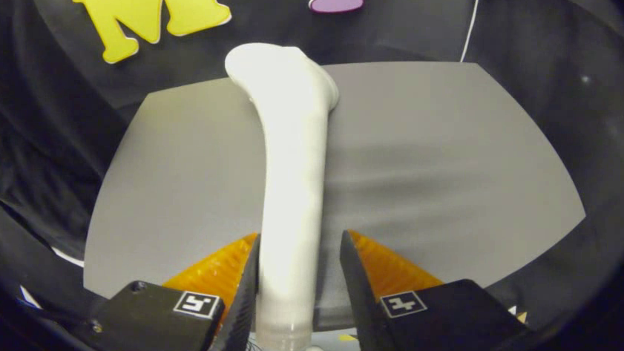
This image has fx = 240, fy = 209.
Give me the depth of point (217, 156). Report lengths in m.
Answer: 0.187 metres.
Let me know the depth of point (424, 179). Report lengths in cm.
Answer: 15.5 centimetres.
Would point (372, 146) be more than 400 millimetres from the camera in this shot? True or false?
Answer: False.
